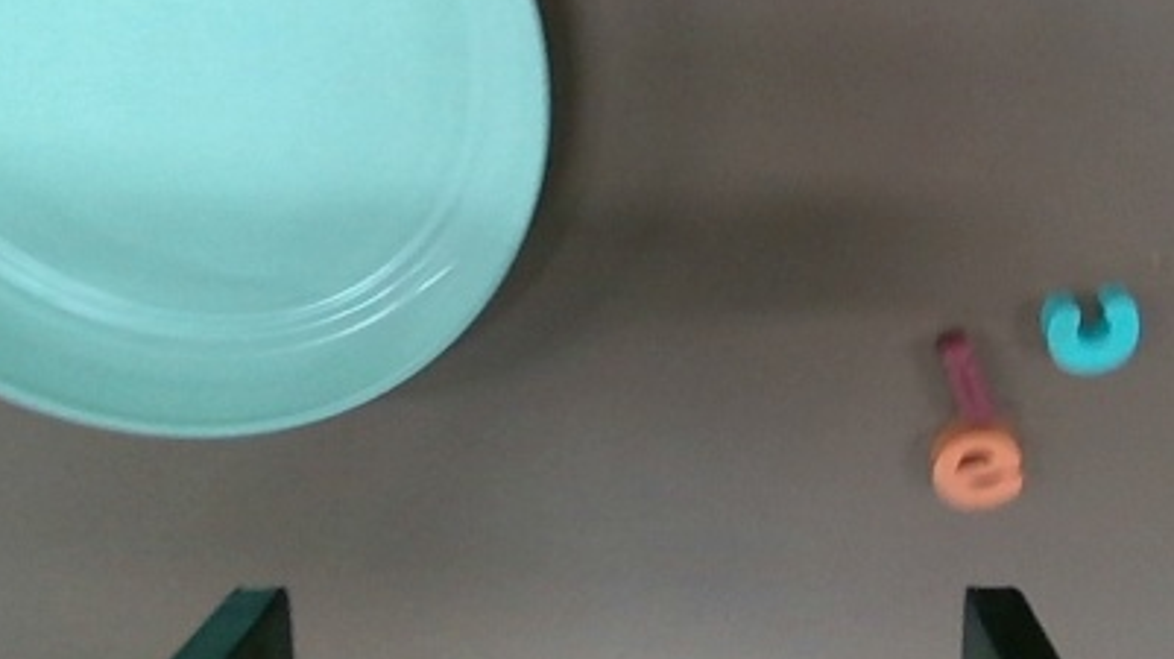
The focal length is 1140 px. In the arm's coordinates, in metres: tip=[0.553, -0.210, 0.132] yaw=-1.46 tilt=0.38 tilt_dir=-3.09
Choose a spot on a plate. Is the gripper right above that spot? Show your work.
Plate: pixel (156, 98)
Spot straight below the gripper: (672, 182)
Error right in the picture ≈ -0.125 m
Error up in the picture ≈ 0.027 m
Picture right, in the arm's axes = (cos(yaw), sin(yaw)) = (cos(-1.46), sin(-1.46)) = (0.111, -0.994)
Picture up, in the arm's axes = (-sin(yaw), cos(yaw)) = (0.994, 0.111)
Move = error right × picture right + error up × picture up = -0.125 × (0.111, -0.994) + 0.027 × (0.994, 0.111) = (0.013, 0.127) m
Target = tip + move = (0.553, -0.210) + (0.013, 0.127) = (0.566, -0.083) m
Distance to move = √(0.013² + 0.127²) = 0.128 m
Lined up (within 0.02 m)? 0.128 ≥ 0.02, so no
